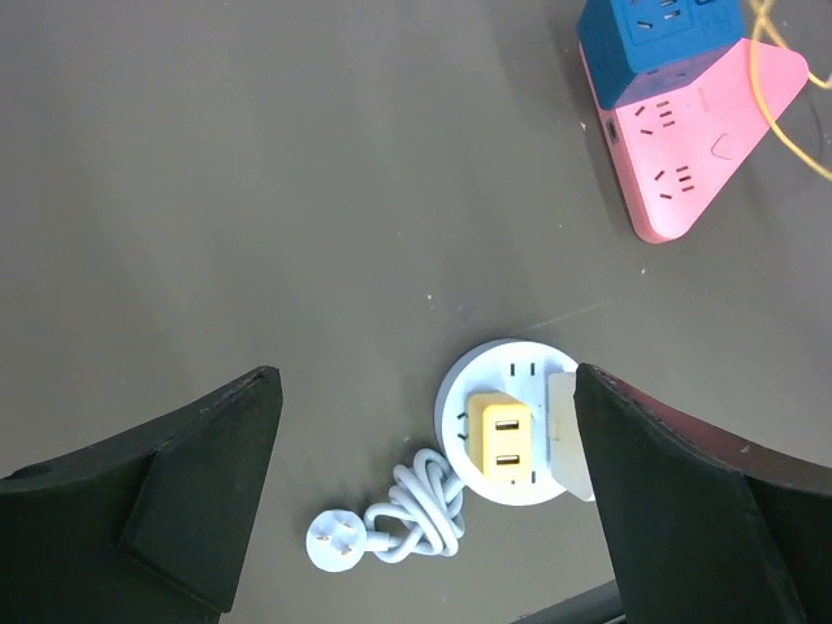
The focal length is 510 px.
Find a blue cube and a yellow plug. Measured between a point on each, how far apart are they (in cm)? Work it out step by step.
Blue cube: at (648, 48), depth ≈ 25.4 cm
Yellow plug: at (498, 416), depth ≈ 25.8 cm
Difference in the image plane ≈ 20.1 cm
Depth difference = 25.8 - 25.4 = 0.4 cm
Total distance = sqrt(difference in the image plane^2 + depth difference^2) = sqrt(20.1^2 + 0.4^2) = 20.1 cm
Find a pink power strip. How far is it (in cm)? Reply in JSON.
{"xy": [677, 143], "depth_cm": 31.1}
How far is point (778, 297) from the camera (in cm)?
35.6
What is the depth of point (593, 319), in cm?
34.2
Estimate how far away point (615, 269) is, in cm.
34.4
